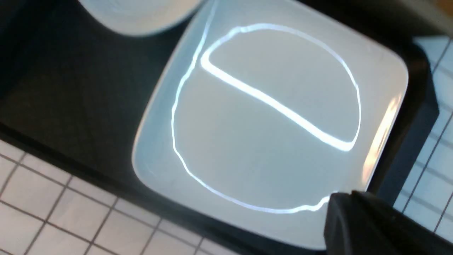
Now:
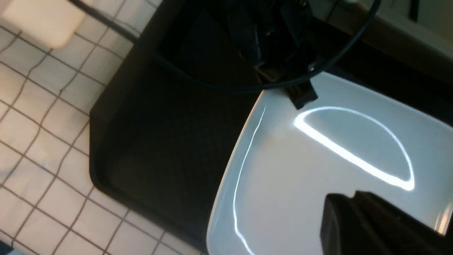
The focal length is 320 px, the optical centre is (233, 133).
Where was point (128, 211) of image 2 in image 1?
[24, 154]
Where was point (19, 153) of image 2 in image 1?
out of view
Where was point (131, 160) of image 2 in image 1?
[24, 93]
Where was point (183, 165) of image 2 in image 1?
[91, 100]
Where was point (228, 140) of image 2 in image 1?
[148, 71]
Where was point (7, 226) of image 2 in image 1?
out of view
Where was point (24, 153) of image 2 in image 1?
out of view
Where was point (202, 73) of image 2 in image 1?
out of view
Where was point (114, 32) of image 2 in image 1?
out of view
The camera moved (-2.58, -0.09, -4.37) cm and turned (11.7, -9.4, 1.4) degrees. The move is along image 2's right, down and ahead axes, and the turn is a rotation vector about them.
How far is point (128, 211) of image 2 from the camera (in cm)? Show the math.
In image 1: (24, 154)
Lens distortion: small
Corrected for the turn = (24, 154) rotated by (-11.7, 9.4, -1.4) degrees = (88, 221)
Parallax in x = 88 - 128 = -40 px
Pixels from centre = 88 - 233 = -145 px
Depth = (focal length · move right - pixels from centre · move ahead) / parallax = (320 · (-2.58) - (-145) · (-4.37)) / (-40) = (-825.6 - 633.65) / (-40) = -1459.25 / (-40) = 36.5 cm
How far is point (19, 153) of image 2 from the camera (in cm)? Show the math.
In image 1: out of view, so can't triangulate
Estimated depth ≈ 38.0 cm
